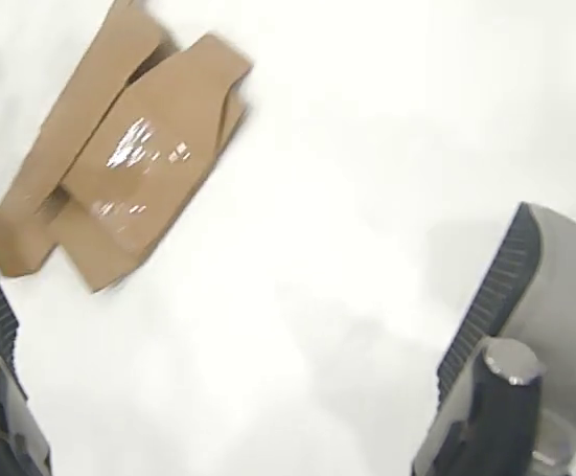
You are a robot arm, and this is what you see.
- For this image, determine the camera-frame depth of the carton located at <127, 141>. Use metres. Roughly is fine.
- Around 0.29 metres.
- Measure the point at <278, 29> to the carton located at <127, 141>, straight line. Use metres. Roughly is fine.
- Around 0.11 metres.
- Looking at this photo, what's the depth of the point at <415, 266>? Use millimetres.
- It's 224 millimetres away.
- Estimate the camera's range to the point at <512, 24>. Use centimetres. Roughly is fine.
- I'd estimate 22 centimetres.
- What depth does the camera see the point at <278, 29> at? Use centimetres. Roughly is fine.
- It's roughly 27 centimetres from the lens.
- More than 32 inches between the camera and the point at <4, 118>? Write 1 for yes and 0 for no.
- 0
